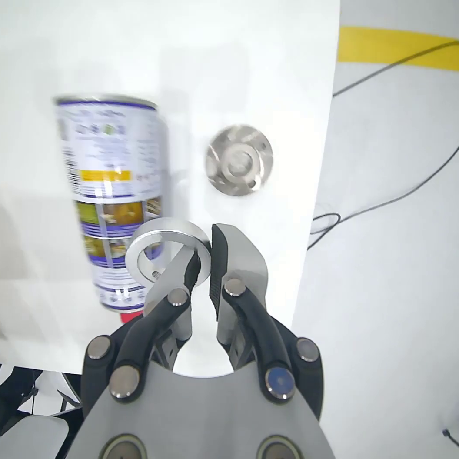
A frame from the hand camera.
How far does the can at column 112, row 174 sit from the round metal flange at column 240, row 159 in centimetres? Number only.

9.5

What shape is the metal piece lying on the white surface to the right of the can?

Round, like a disc

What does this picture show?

A robot gripper holds a metal ring above a white surface where a printed spray can and a round metal part are lying, with thin dark cables on the floor to the right.

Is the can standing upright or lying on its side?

The can is lying on its side.

